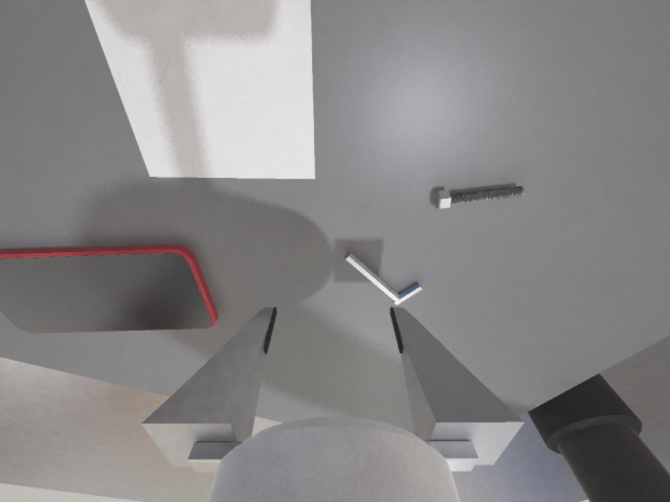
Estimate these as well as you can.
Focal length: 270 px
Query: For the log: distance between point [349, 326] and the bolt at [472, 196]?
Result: ~12.9 centimetres
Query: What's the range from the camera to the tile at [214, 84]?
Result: Maybe 12.1 centimetres.
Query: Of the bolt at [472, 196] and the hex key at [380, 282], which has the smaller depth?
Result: The bolt is in front.
